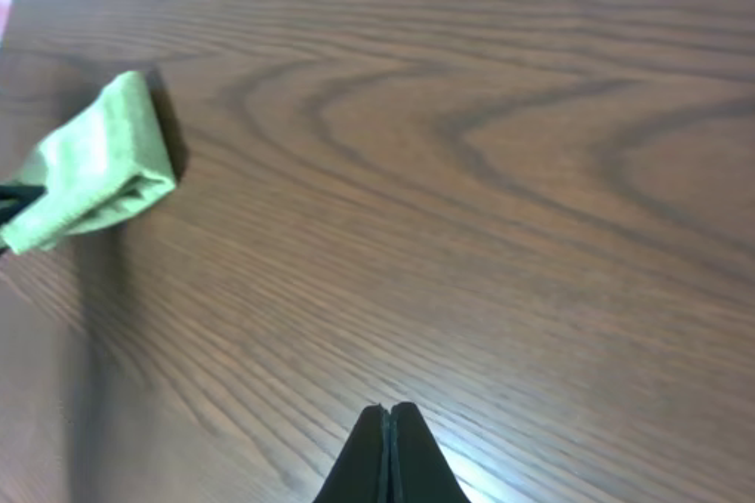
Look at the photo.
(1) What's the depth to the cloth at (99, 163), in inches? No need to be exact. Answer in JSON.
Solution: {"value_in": 16}
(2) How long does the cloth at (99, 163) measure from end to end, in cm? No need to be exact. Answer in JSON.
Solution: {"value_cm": 16}
